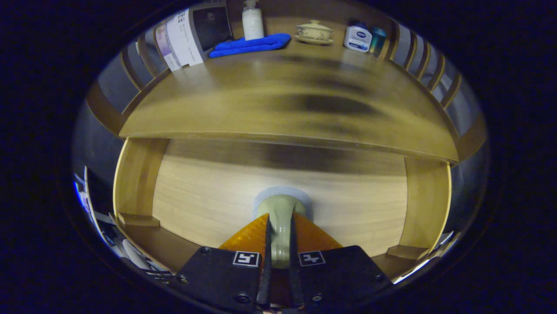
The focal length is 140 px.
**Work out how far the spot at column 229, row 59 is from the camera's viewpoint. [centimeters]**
15.3

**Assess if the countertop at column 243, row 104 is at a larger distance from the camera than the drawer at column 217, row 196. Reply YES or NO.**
NO.

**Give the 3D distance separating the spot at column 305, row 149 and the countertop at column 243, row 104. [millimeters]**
125

